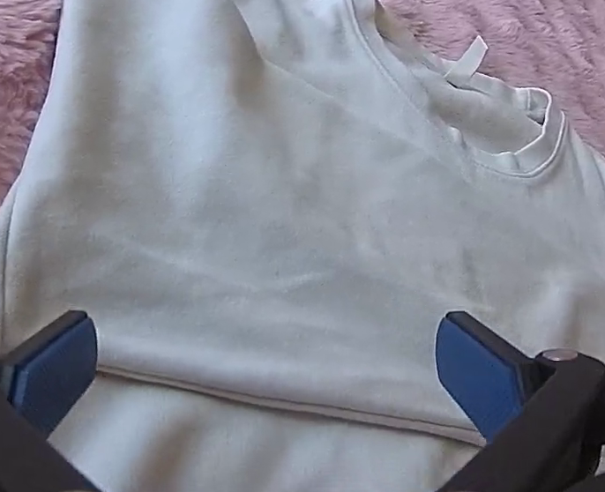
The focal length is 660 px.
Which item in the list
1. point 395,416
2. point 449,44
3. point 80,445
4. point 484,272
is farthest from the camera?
point 449,44

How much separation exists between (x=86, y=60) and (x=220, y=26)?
3.51 inches

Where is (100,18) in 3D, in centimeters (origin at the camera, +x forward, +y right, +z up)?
(27.6, -9.1, 10.2)

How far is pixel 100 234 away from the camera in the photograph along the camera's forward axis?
217 mm

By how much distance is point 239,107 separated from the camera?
299mm

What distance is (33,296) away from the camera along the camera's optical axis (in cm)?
19.0

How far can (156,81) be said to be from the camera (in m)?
0.275

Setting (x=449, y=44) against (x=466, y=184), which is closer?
(x=466, y=184)

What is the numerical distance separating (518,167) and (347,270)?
0.650ft

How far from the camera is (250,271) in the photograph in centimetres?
25.0

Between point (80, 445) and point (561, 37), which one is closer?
point (80, 445)

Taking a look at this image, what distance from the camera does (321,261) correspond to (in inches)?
10.74

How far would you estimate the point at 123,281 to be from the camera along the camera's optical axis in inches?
8.42

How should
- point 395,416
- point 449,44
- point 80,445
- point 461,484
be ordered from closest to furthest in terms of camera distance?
point 461,484 < point 80,445 < point 395,416 < point 449,44

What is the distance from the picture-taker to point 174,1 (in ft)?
1.029

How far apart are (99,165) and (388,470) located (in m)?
0.154

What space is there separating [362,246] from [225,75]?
0.104m

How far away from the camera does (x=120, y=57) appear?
0.888 ft

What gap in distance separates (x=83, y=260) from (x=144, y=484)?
0.075 m

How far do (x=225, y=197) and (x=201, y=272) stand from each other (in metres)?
0.040

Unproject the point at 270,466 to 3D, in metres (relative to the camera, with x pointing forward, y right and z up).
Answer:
(0.209, -0.010, -0.073)

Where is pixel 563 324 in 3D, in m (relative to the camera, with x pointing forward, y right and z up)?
(0.349, 0.145, -0.046)

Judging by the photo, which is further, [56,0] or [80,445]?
[56,0]
